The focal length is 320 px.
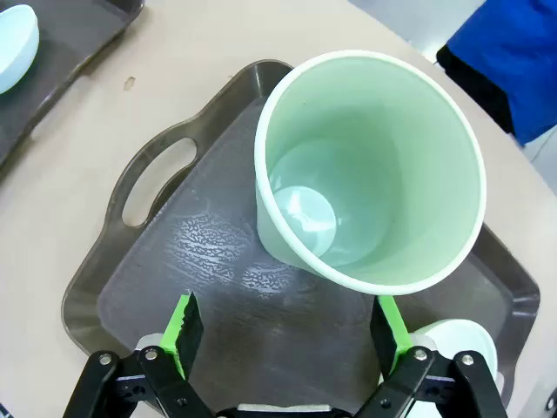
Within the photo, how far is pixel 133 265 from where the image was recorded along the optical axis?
232 millimetres

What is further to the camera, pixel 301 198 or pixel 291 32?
pixel 291 32

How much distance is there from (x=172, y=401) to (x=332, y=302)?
19.2 centimetres

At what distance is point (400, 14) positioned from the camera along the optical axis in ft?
4.789

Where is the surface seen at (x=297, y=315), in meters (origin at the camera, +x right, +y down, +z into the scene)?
(0.014, 0.081, 0.245)

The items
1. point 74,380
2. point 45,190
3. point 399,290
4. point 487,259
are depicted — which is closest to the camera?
point 399,290

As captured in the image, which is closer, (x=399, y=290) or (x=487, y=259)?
(x=399, y=290)

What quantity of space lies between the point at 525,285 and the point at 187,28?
449 millimetres

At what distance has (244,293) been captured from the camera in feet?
0.795

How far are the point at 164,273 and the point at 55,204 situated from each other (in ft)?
0.411

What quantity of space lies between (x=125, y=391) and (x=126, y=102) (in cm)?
25.5

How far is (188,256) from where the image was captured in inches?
9.44

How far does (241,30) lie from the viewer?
0.286 m

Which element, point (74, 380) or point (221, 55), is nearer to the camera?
point (74, 380)

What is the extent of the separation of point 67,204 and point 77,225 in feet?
0.077

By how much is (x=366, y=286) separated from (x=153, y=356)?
2.86 inches

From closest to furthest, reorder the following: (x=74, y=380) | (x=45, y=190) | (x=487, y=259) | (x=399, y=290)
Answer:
(x=399, y=290)
(x=74, y=380)
(x=45, y=190)
(x=487, y=259)

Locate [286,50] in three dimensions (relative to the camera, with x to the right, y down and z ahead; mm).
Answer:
(8, -163, 287)

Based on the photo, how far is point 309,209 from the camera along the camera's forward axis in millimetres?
252

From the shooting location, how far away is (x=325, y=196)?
251 millimetres

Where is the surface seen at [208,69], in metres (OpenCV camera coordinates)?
(-0.067, -0.137, 0.274)

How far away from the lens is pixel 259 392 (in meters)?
0.231

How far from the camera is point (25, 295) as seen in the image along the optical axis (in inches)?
8.61
